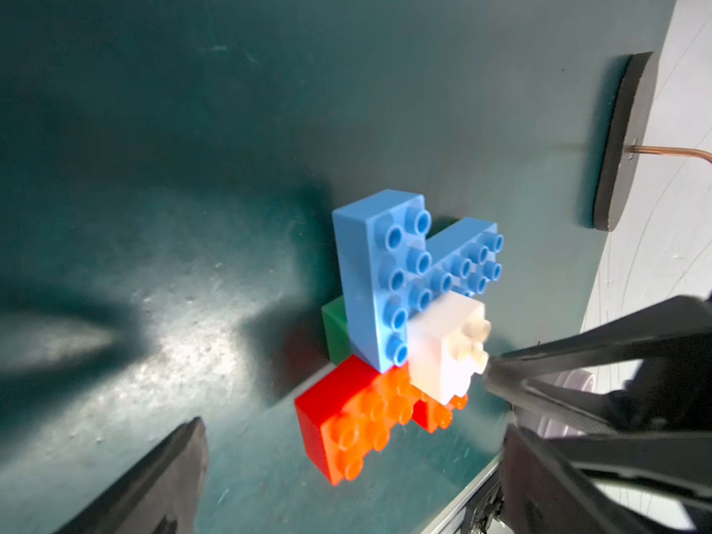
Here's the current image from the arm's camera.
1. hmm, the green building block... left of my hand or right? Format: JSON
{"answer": "left"}
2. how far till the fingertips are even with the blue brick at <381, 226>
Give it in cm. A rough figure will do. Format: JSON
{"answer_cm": 4}
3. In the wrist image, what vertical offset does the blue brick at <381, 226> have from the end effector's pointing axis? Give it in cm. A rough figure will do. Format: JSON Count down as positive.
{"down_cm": -5}
